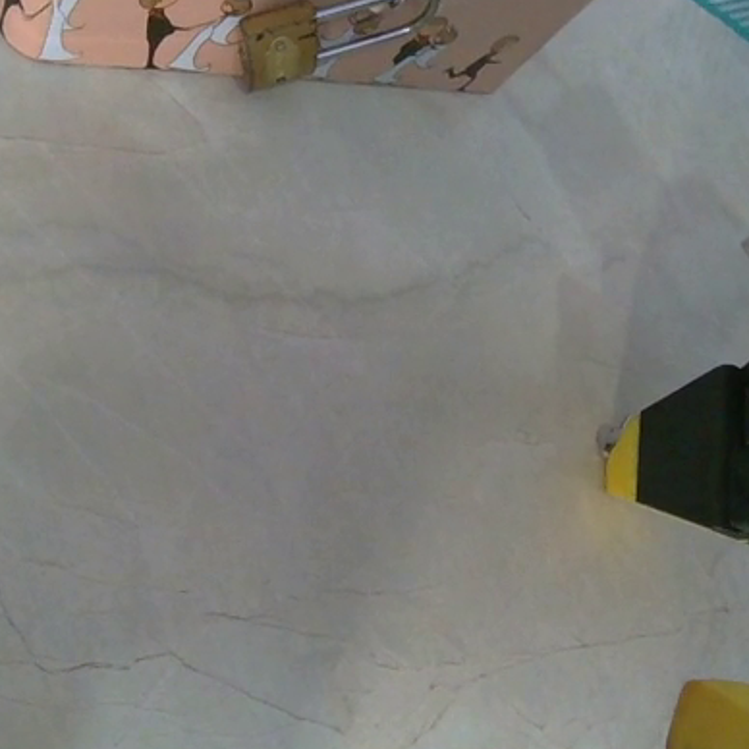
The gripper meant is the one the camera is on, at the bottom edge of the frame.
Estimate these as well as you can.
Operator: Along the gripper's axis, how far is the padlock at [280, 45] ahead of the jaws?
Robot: 0.221 metres
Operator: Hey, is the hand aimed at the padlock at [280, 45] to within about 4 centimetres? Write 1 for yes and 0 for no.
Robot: 0
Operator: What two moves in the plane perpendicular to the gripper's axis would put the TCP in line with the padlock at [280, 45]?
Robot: left 0.001 metres / up 0.080 metres
